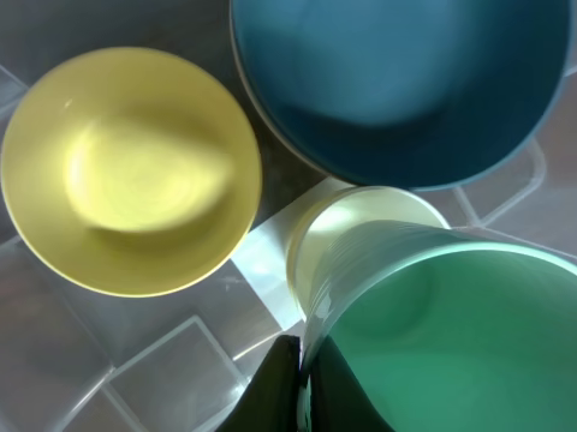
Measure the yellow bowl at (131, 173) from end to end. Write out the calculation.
True span ≈ 11.9 cm
Edge pixels: (1, 172), (260, 172)
Apparent span = 260 − 1 = 259 px
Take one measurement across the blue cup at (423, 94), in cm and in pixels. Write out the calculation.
True span ≈ 15.0 cm
Edge pixels: (250, 94), (555, 94)
Apparent span = 555 − 250 = 305 px
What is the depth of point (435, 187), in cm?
19.0
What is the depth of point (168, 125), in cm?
22.9
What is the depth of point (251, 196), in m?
0.207
